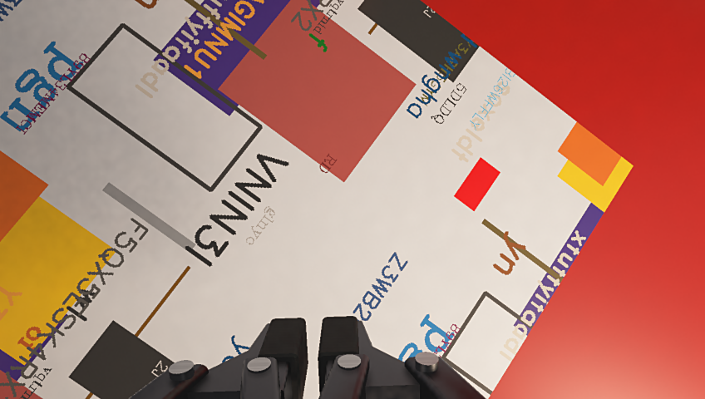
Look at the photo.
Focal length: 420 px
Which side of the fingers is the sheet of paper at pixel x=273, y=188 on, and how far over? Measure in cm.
left: 1.9
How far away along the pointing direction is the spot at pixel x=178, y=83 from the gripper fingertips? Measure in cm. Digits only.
6.1
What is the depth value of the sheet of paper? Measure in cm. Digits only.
15.2
